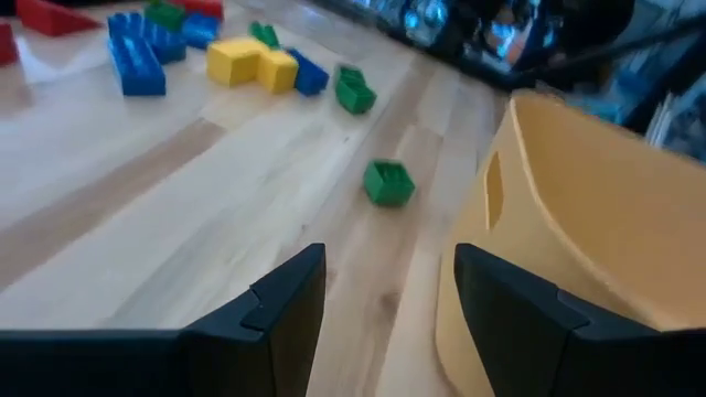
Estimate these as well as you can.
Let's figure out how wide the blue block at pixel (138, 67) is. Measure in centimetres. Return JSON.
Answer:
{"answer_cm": 3.4}
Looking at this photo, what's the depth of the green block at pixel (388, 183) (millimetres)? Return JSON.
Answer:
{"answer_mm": 280}
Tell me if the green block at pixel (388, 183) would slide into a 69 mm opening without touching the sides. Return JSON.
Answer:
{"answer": true}
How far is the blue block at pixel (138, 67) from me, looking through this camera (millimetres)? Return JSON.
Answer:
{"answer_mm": 283}
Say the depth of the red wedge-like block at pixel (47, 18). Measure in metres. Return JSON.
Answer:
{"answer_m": 0.301}
